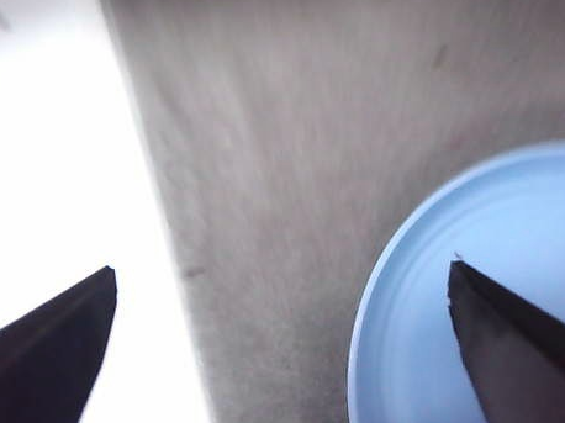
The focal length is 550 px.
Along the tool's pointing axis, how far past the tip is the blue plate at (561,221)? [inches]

Something like 4.2 in.

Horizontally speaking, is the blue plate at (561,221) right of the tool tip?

Yes

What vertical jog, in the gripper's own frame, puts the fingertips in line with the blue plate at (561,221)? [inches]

Go 1.7 in down.

